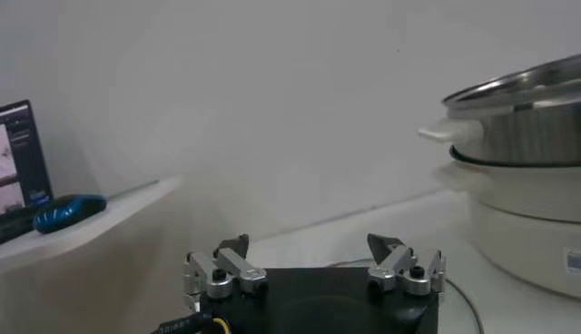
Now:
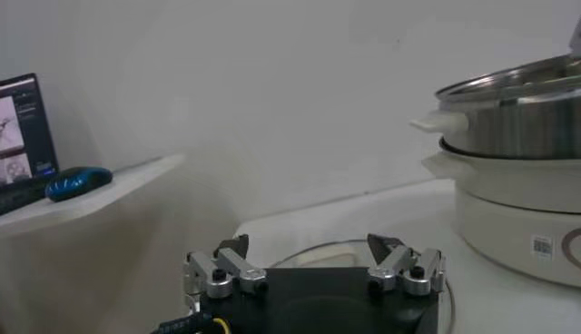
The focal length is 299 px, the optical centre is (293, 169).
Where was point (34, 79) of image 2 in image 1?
[27, 105]
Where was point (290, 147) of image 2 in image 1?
[292, 163]
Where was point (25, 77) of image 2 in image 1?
[19, 104]
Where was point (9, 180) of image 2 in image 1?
[2, 210]
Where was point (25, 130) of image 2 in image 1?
[18, 158]
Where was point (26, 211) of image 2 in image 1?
[12, 246]
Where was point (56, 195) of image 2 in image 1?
[45, 227]
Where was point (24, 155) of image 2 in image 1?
[16, 184]
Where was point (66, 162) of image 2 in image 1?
[61, 190]
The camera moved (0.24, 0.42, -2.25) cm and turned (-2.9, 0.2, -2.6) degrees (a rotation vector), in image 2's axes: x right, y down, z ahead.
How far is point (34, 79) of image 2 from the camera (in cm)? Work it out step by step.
In image 1: (27, 105)
Lens distortion: small
Without the rotation = (27, 105) rotated by (2.9, -0.2, 2.6) degrees = (25, 76)
Disparity in x = 25 - 34 = -9 px, too small to triangulate
Estimated depth ≈ 64.2 cm
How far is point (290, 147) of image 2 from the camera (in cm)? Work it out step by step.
In image 1: (292, 163)
Lens distortion: small
Without the rotation = (292, 163) rotated by (2.9, -0.2, 2.6) degrees = (292, 148)
Disparity in x = 292 - 290 = 2 px, too small to triangulate
Estimated depth ≈ 70.5 cm
